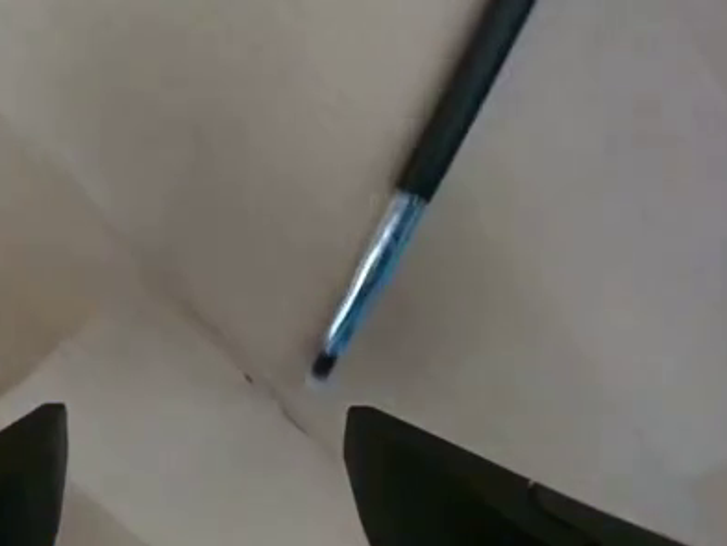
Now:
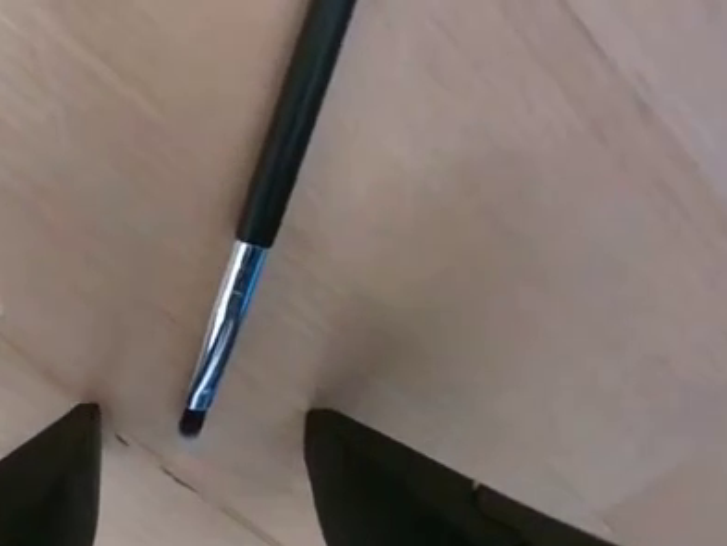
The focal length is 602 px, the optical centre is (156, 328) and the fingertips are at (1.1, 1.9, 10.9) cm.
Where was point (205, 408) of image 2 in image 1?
[337, 353]
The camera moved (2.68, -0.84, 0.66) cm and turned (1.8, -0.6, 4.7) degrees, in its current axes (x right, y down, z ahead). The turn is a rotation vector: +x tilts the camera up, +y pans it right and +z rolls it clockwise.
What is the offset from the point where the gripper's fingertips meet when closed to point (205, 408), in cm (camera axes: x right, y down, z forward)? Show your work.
In image 1: (337, 353)
Lens distortion: small
With the camera's turn undone = (337, 353) rotated by (-1.8, 0.6, -4.7) degrees = (346, 357)
Shift in x = 346 − 205 = 141 px
Pixels from centre = 346 − 156 = 190 px
Depth = (focal length × move right − pixels from centre × move ahead) ÷ shift = (602 × 2.68 − 190 × 0.66) ÷ 141 = (1613.36 − 125.4) ÷ 141 = 1487.96 ÷ 141 = 10.6 cm
Right of the camera = (x − centre x) × depth ÷ focal length = (205 − 156) × 10.6 ÷ 602 = 0.9 cm
Down from the camera = (y − centre y) × depth ÷ focal length = (408 − 328) × 10.6 ÷ 602 = 1.4 cm
Offset = (right, down, depth) − fingertips = (0.9, 1.4, 10.6) − (1.1, 1.9, 10.9) = (-0.2, -0.5, -0.3) cm
If I closed now, would that point be between the fingertips? yes
